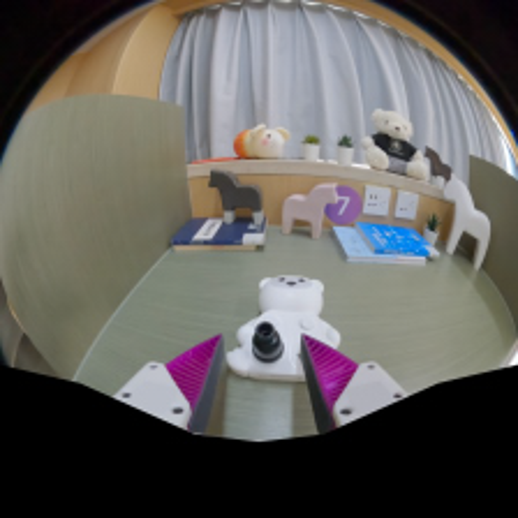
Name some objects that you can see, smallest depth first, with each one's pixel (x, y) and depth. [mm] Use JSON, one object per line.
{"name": "white bear figurine", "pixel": [292, 306], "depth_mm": 241}
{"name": "light blue book", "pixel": [354, 248], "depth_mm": 442}
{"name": "bright blue book", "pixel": [382, 239], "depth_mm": 457}
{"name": "pink wooden horse", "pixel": [311, 209], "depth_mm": 487}
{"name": "white teddy bear", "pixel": [389, 149], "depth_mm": 487}
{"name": "black wooden horse", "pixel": [234, 195], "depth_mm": 496}
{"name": "dark blue book", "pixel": [202, 232], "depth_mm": 505}
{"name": "small potted plant", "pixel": [345, 146], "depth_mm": 525}
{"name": "orange and white plush toy", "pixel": [260, 142], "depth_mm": 525}
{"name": "purple round sign", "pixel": [348, 206], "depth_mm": 533}
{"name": "small potted plant", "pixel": [311, 144], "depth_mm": 576}

